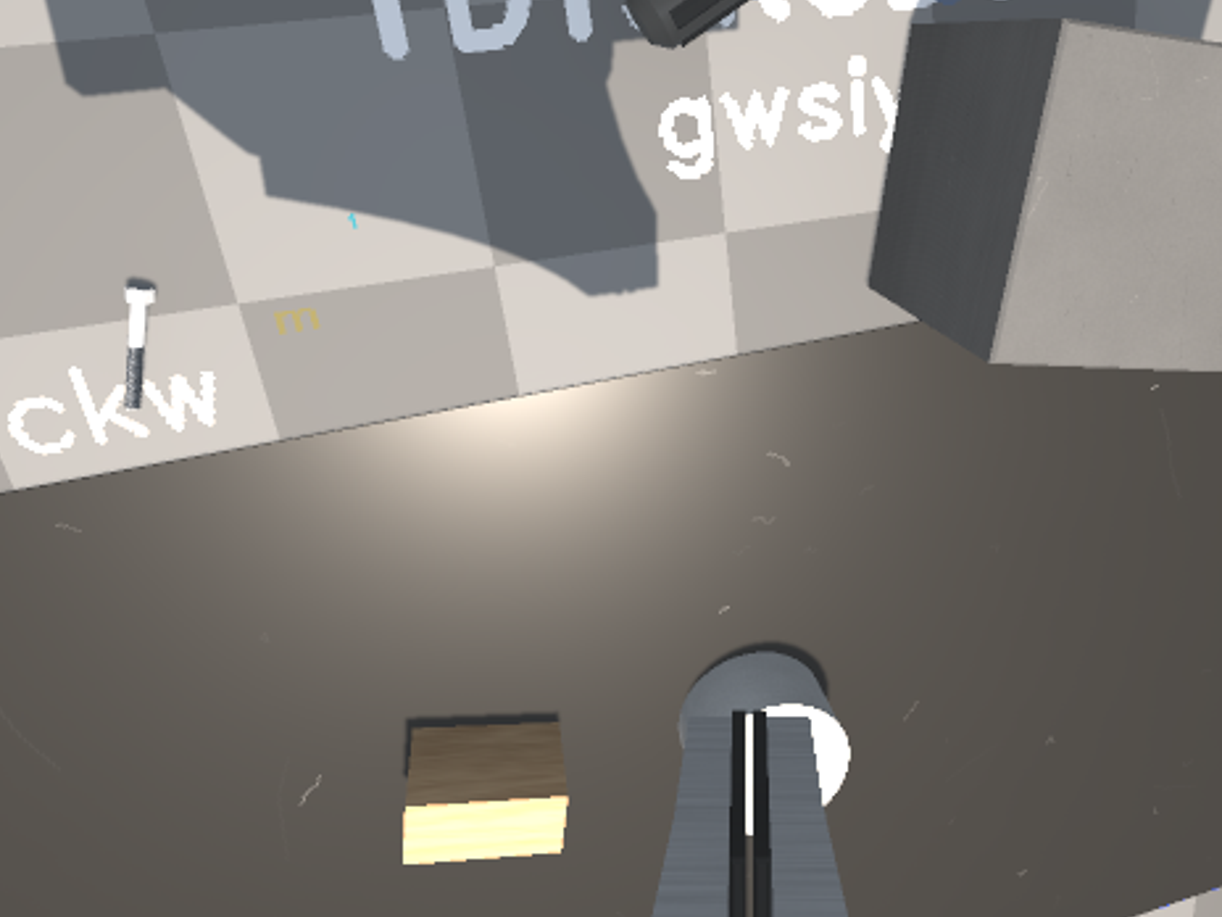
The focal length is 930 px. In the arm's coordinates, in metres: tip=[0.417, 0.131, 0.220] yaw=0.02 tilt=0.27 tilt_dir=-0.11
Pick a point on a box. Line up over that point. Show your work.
Box: at (1110, 193)
Where the gripper would land: (614, 400)
Gap right in the picture ≈ 0.084 m
Gap up in the picture ≈ 0.055 m
Picture right, in the arm's axes = (cos(yaw), sin(yaw)) = (cos(0.02), sin(0.02)) = (1.000, 0.020)
Picture up, in the arm's axes = (-sin(yaw), cos(yaw)) = (-0.020, 1.000)
Move = gap right × picture right + gap up × picture up = 0.084 × (1.000, 0.020) + 0.055 × (-0.020, 1.000) = (0.083, 0.057) m
Target = tip + move = (0.417, 0.131) + (0.083, 0.057) = (0.500, 0.188) m
Length of the move = √(0.083² + 0.057²) = 0.101 m
Lined up already (within 0.02 m)? 0.101 ≥ 0.02, so no
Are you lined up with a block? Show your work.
Block: at (485, 791)
Where the gripper would land: (614, 400)
Gap right in the picture ≈ -0.040 m
Gap up in the picture ≈ -0.088 m
Picture right, in the arm's axes = (cos(yaw), sin(yaw)) = (cos(0.02), sin(0.02)) = (1.000, 0.020)
Picture up, in the arm's axes = (-sin(yaw), cos(yaw)) = (-0.020, 1.000)
Move = gap right × picture right + gap up × picture up = -0.040 × (1.000, 0.020) + (-0.088) × (-0.020, 1.000) = (-0.038, -0.089) m
Target = tip + move = (0.417, 0.131) + (-0.038, -0.089) = (0.379, 0.042) m
Length of the move = √((-0.038)² + (-0.089)²) = 0.097 m
Lined up (within 0.02 m)? 0.097 ≥ 0.02, so no
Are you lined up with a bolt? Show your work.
Bolt: at (135, 346)
Where the gripper would land: (614, 400)
Gap right in the picture ≈ -0.098 m
Gap up in the picture ≈ 0.024 m
Picture right, in the arm's axes = (cos(yaw), sin(yaw)) = (cos(0.02), sin(0.02)) = (1.000, 0.020)
Picture up, in the arm's axes = (-sin(yaw), cos(yaw)) = (-0.020, 1.000)
Move = gap right × picture right + gap up × picture up = -0.098 × (1.000, 0.020) + 0.024 × (-0.020, 1.000) = (-0.098, 0.022) m
Target = tip + move = (0.417, 0.131) + (-0.098, 0.022) = (0.319, 0.153) m
Length of the move = √((-0.098)² + 0.022²) = 0.100 m
Lined up (within 0.02 m)? 0.100 ≥ 0.02, so no
